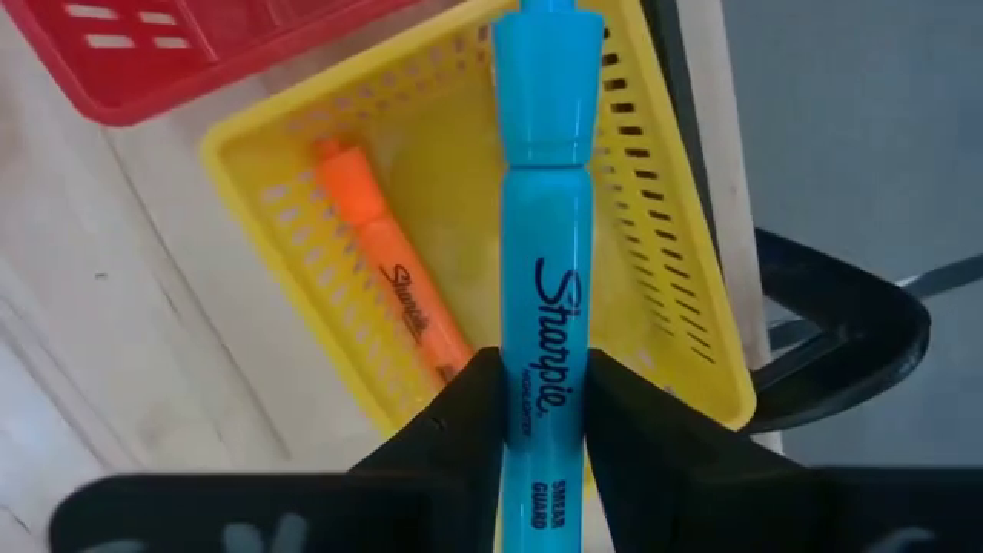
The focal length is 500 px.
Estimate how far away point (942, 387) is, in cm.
135.3
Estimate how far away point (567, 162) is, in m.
0.08
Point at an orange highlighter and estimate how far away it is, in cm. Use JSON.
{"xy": [346, 177], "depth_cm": 16.2}
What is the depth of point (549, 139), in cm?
8.2
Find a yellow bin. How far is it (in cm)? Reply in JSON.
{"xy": [653, 263], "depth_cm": 17.4}
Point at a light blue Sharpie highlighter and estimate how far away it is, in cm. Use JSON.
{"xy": [550, 36], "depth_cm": 7.7}
